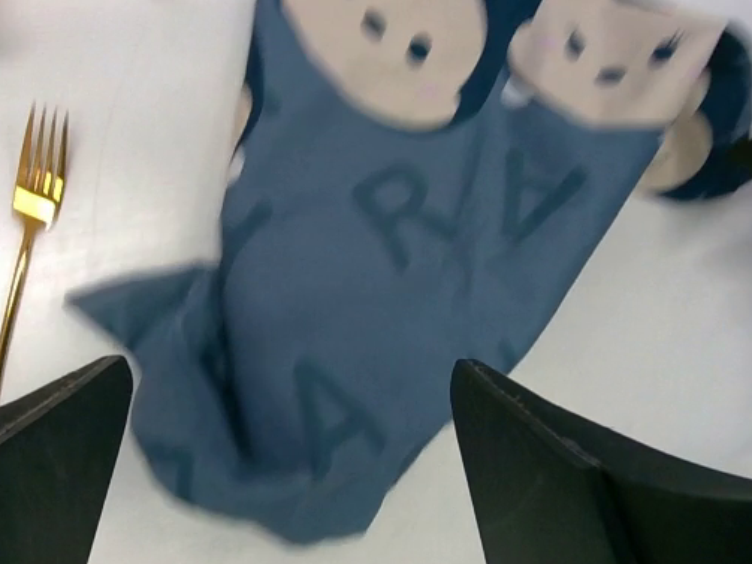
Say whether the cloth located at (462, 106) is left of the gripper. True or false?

False.

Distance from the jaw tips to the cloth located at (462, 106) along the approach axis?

0.252 metres.

